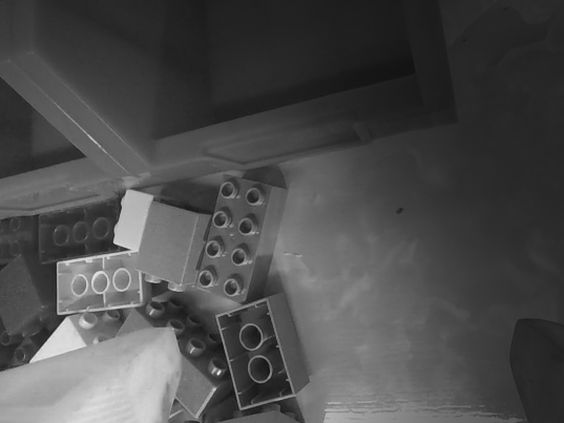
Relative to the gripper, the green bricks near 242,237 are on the left.
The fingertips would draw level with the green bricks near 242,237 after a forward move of 11.4 centimeters.
